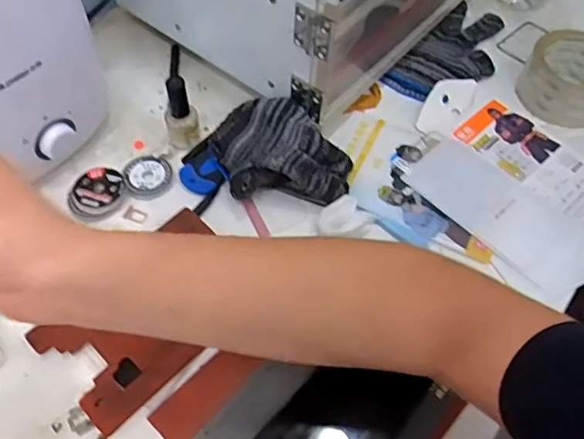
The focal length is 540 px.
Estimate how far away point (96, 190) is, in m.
0.50
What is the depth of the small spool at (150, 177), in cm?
52.6
